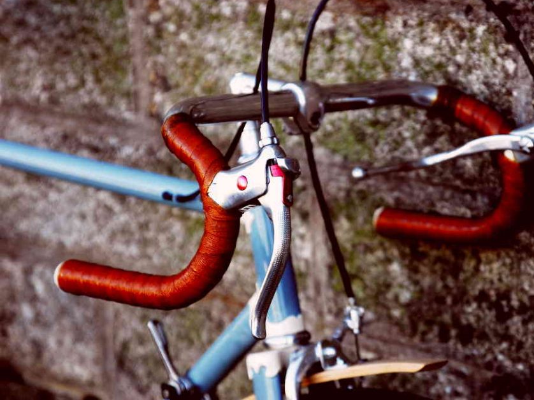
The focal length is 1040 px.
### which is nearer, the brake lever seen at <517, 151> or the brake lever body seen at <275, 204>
the brake lever body

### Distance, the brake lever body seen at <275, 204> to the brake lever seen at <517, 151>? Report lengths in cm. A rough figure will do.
26 centimetres

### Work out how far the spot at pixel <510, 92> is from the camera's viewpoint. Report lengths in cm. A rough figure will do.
98 centimetres

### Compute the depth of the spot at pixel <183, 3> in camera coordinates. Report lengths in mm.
1154 millimetres

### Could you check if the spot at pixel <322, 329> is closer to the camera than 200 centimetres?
yes

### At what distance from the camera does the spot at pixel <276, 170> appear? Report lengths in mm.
692 millimetres

